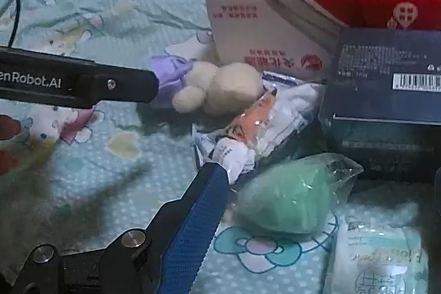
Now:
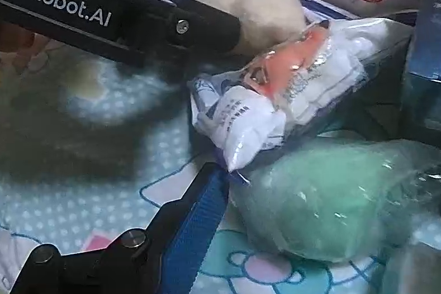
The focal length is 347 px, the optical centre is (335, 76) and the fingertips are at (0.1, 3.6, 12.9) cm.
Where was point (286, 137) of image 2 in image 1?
[256, 164]
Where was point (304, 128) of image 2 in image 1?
[267, 158]
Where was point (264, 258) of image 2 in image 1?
[258, 240]
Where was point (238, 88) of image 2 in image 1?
[225, 138]
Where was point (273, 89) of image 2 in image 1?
[246, 137]
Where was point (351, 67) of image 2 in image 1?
[293, 118]
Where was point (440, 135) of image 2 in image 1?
[356, 150]
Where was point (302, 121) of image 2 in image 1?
[265, 154]
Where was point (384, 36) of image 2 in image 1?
[312, 95]
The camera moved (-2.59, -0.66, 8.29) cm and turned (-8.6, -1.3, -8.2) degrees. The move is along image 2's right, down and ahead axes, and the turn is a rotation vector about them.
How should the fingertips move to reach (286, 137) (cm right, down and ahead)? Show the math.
In image 1: (256, 164)
Lens distortion: too large to triangulate
Depth by eye ~ 12.2 cm
Right of the camera = (x - centre x) * depth / focal length = (286 - 335) * 12.2 / 347 = -1.7 cm
Down from the camera = (y - centre y) * depth / focal length = (137 - 76) * 12.2 / 347 = 2.1 cm
From the fingertips = (right, down, depth) - fingertips = (-1.7, 2.1, 12.2) - (0.1, 3.6, 12.9) = (-1.8, -1.5, -0.7) cm
Between the fingers? maybe
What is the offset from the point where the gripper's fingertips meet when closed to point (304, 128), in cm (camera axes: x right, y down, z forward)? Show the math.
In image 1: (267, 158)
Lens distortion: too large to triangulate
Depth by eye ~ 12.8 cm
Right of the camera = (x - centre x) * depth / focal length = (304 - 335) * 12.8 / 347 = -1.1 cm
Down from the camera = (y - centre y) * depth / focal length = (128 - 76) * 12.8 / 347 = 1.9 cm
From the fingertips = (right, down, depth) - fingertips = (-1.1, 1.9, 12.8) - (0.1, 3.6, 12.9) = (-1.2, -1.7, -0.1) cm
Between the fingers? maybe
